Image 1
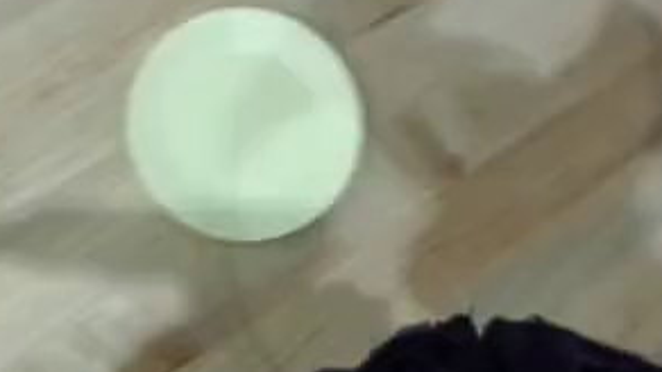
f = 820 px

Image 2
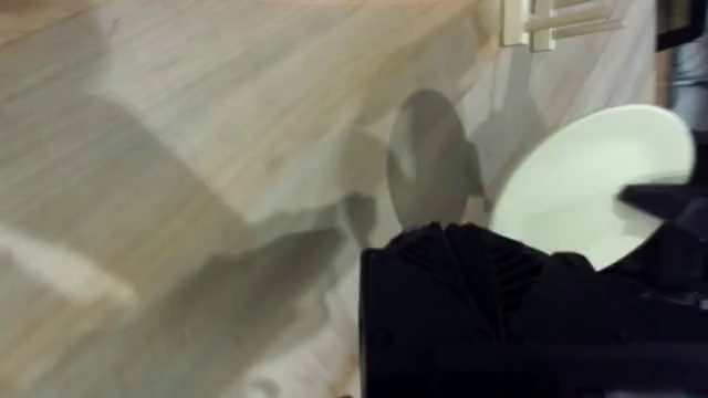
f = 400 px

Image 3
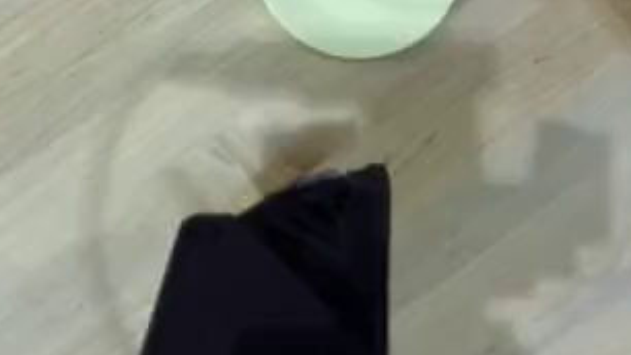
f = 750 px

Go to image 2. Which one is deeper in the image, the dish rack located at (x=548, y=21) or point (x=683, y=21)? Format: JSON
{"result": "point (x=683, y=21)"}
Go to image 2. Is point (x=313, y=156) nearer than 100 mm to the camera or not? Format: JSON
{"result": false}
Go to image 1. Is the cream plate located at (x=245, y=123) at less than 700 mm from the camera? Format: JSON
{"result": true}
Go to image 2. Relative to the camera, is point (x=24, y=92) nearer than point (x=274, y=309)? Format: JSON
{"result": true}
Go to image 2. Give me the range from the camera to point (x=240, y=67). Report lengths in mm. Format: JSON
{"result_mm": 166}
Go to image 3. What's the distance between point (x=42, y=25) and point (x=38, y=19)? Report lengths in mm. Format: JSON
{"result_mm": 4}
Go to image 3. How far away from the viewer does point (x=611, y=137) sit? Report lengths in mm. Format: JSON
{"result_mm": 410}
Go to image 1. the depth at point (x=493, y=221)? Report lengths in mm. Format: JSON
{"result_mm": 438}
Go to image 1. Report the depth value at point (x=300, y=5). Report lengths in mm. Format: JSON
{"result_mm": 433}
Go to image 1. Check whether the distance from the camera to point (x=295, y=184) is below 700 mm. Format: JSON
{"result": true}
